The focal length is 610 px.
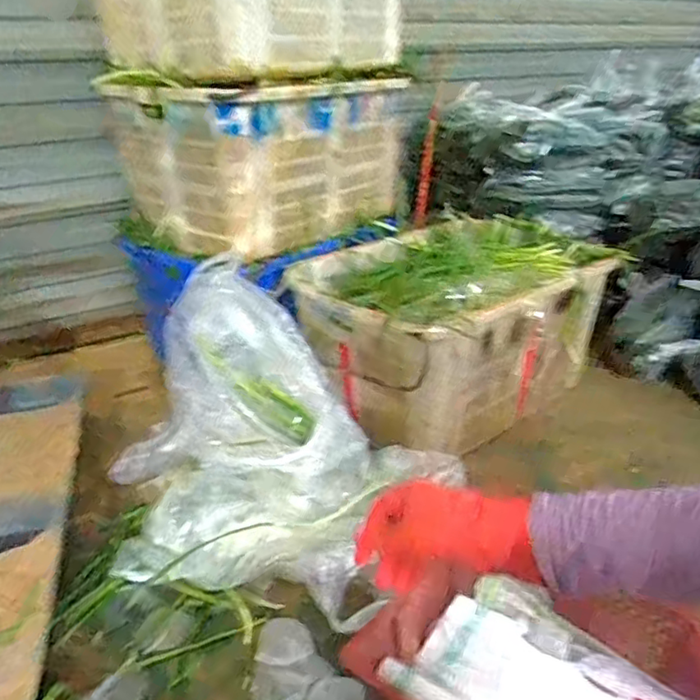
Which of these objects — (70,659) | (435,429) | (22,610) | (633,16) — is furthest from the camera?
(633,16)

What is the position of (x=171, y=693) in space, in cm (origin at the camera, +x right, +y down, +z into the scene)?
(-23.2, 44.6, 78.9)

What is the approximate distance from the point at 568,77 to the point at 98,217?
162.2cm

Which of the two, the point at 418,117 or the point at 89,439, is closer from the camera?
the point at 89,439

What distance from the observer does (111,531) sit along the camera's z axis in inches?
40.51

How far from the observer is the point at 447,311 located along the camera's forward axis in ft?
3.44

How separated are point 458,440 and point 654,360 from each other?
0.56m

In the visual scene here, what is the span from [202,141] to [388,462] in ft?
2.24

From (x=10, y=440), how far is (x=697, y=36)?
2452mm

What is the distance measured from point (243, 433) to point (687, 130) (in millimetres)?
1565

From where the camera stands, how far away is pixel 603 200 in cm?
165.1

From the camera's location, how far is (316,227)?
52.20 inches

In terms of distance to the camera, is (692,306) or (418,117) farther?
(418,117)

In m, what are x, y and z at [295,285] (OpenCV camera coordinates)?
(-0.108, -0.128, 1.202)

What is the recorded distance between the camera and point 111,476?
1.14 meters

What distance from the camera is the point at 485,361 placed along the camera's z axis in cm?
111.6

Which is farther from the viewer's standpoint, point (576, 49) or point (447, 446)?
point (576, 49)

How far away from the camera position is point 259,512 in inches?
39.26

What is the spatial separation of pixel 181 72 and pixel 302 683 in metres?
1.00

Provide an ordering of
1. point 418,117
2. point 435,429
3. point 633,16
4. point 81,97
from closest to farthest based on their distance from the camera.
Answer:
1. point 435,429
2. point 81,97
3. point 418,117
4. point 633,16

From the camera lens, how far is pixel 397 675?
0.73m

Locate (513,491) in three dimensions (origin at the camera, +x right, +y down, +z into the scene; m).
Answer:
(0.317, 0.275, 1.179)

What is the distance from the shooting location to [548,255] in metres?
1.33
